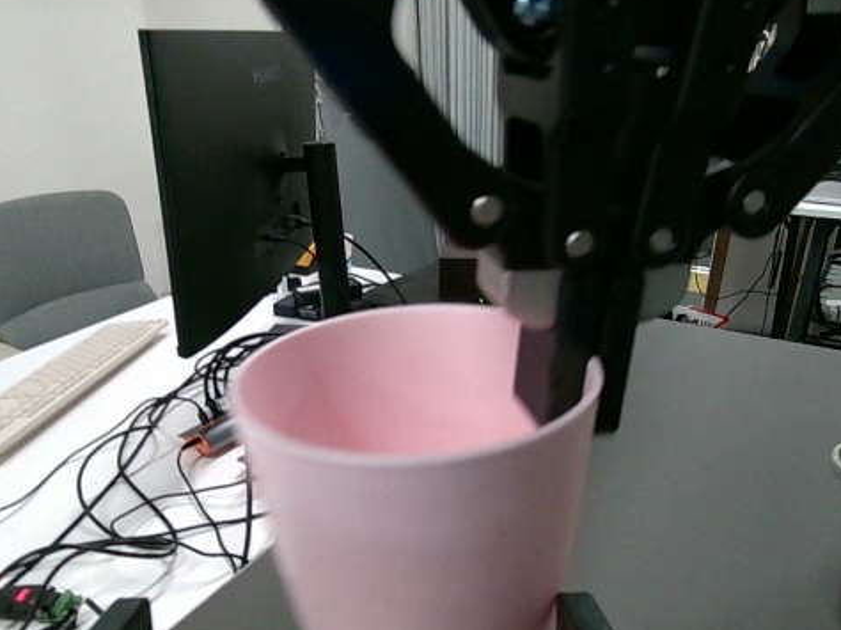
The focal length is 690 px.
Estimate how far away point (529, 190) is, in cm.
13.7
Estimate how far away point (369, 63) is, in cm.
12.0
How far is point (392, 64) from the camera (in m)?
0.12
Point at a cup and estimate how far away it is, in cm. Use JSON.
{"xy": [421, 551], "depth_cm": 12.4}
